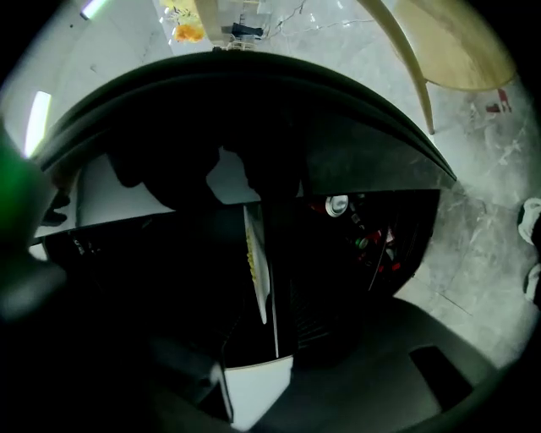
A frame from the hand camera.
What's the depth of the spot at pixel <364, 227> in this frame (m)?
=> 0.368 m.
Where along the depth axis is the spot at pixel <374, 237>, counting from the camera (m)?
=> 0.339 m.
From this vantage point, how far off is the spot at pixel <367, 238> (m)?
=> 0.368 m.
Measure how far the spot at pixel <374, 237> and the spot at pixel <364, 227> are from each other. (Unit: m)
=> 0.045 m.
